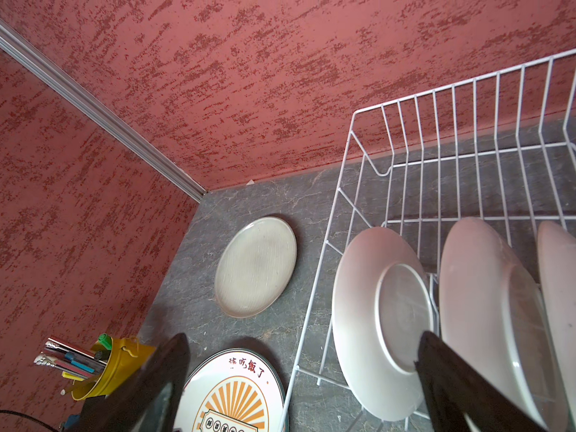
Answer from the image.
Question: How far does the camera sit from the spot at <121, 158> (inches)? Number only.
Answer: 27

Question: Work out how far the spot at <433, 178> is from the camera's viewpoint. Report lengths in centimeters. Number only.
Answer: 40

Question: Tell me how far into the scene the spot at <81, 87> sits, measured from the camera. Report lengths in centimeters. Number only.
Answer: 59

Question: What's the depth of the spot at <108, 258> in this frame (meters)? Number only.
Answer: 0.64

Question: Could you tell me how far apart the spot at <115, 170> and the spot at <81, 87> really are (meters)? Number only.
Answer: 0.19

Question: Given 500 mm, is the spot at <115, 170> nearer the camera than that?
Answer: nope

